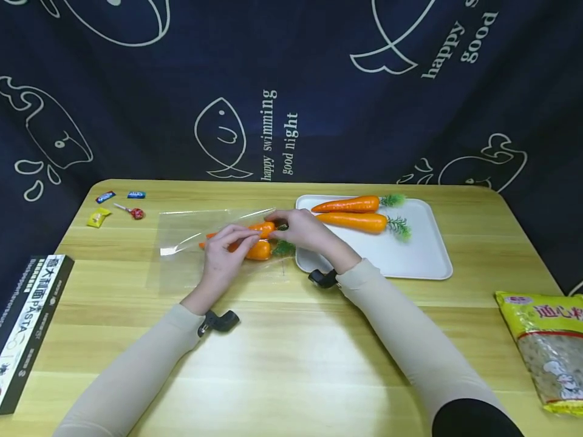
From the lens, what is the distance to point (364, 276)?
444 millimetres

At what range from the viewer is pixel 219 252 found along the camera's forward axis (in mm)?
470

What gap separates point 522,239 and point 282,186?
20.73 inches

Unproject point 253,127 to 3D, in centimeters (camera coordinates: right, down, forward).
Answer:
(-7.6, -20.2, 56.7)

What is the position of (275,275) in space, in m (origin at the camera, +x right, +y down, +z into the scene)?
(-0.033, 0.124, 0.560)

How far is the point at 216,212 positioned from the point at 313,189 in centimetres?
24.0

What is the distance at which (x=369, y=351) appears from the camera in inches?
19.33

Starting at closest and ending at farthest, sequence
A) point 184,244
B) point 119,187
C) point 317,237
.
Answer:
point 317,237 → point 184,244 → point 119,187

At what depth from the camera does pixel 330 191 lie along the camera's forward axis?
0.691 meters

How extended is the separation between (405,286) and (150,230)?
21.11 inches

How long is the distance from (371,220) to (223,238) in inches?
12.64

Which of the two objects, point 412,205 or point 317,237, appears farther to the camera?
point 412,205

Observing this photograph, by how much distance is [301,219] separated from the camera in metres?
0.523

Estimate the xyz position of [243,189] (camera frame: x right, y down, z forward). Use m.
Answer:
(-0.117, -0.080, 0.685)

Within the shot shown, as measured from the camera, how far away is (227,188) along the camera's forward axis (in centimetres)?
68.3

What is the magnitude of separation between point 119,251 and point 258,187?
13.58 inches

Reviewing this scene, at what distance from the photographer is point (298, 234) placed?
0.504 meters

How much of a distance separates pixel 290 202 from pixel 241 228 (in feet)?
0.623

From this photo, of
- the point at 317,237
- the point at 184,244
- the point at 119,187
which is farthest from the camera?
the point at 119,187

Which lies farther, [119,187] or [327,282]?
[119,187]

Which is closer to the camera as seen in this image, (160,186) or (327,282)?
(327,282)

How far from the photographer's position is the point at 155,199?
653 millimetres

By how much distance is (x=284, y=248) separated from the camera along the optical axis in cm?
58.0
